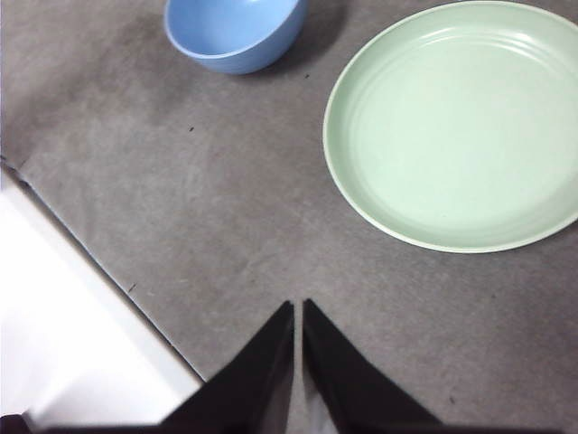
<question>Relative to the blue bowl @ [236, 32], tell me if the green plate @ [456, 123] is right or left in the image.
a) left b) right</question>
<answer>b) right</answer>
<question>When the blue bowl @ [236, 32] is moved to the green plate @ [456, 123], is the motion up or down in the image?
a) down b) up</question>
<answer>a) down</answer>
